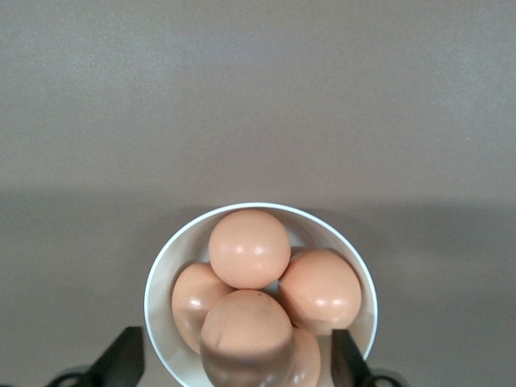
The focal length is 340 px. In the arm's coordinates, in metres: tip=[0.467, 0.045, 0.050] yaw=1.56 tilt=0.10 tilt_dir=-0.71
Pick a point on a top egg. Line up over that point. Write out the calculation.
Top egg: pixel (247, 340)
Going straight down, the gripper lands at: (240, 337)
Gap right in the picture: about 0.005 m
Gap up in the picture: about 0.009 m
Picture right, in the arm's axes = (cos(yaw), sin(yaw)) = (cos(1.56), sin(1.56)) = (0.011, 1.000)
Picture up, in the arm's axes = (-sin(yaw), cos(yaw)) = (-1.000, 0.011)
Move = gap right * picture right + gap up * picture up = 0.005 * (0.011, 1.000) + 0.009 * (-1.000, 0.011) = (-0.009, 0.005) m
Target = tip + move = (0.467, 0.045) + (-0.009, 0.005) = (0.458, 0.050) m
Length of the move = sqrt((-0.009)^2 + 0.005^2) = 0.010 m
Lined up already (within 0.02 m)? 0.010 < 0.02, so yes
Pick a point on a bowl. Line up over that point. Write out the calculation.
Bowl: pixel (155, 295)
Going straight down, the gripper lands at: (240, 337)
Gap right in the picture: about -0.048 m
Gap up in the picture: about 0.012 m
Picture right, in the arm's axes = (cos(yaw), sin(yaw)) = (cos(1.56), sin(1.56)) = (0.011, 1.000)
Picture up, in the arm's axes = (-sin(yaw), cos(yaw)) = (-1.000, 0.011)
Move = gap right * picture right + gap up * picture up = -0.048 * (0.011, 1.000) + 0.012 * (-1.000, 0.011) = (-0.013, -0.048) m
Target = tip + move = (0.467, 0.045) + (-0.013, -0.048) = (0.454, -0.003) m
Length of the move = sqrt((-0.013)^2 + (-0.048)^2) = 0.050 m
Lined up already (within 0.02 m)? 0.050 >= 0.02, so no
